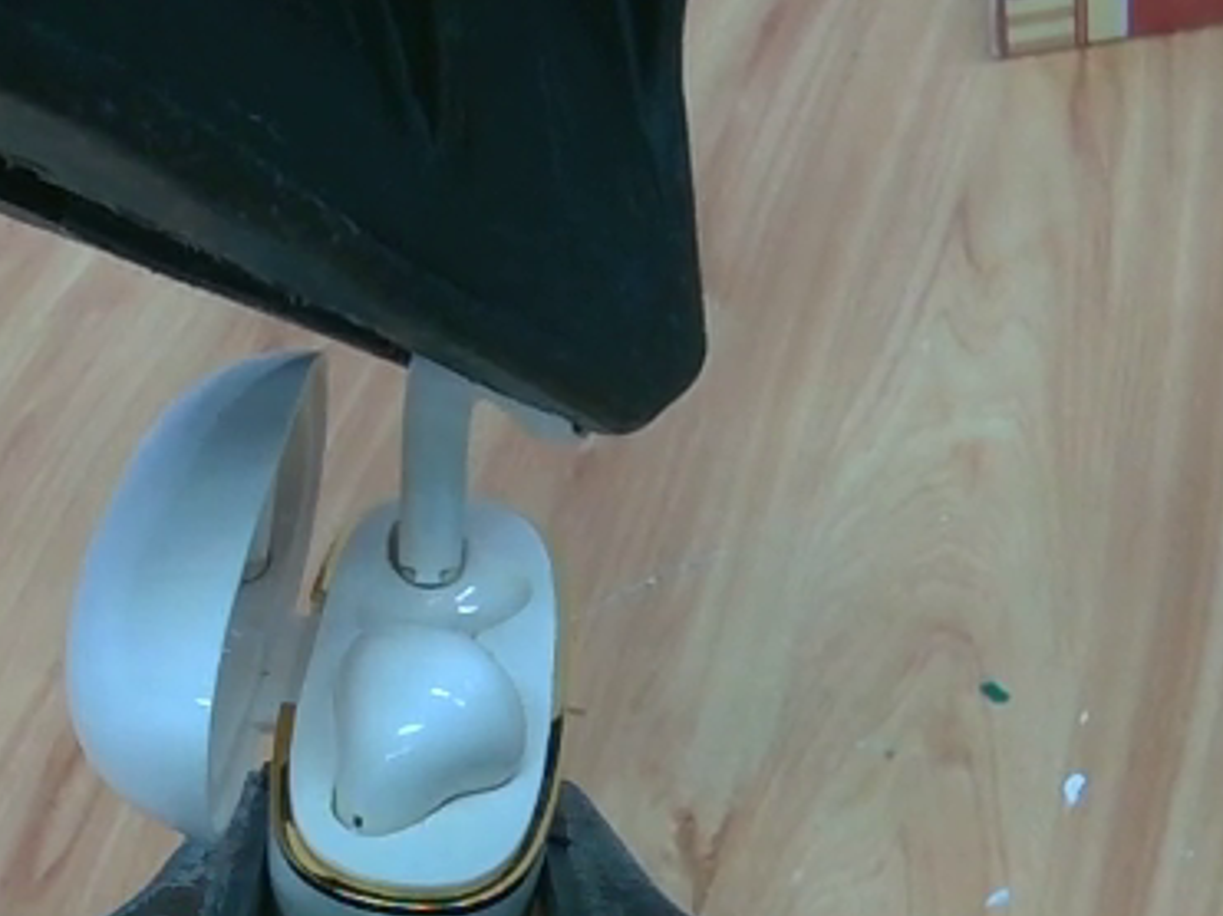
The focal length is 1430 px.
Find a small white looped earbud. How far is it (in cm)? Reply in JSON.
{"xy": [426, 696], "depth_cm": 10.7}
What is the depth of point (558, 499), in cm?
35.3
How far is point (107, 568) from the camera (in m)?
0.105
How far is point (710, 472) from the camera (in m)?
0.341
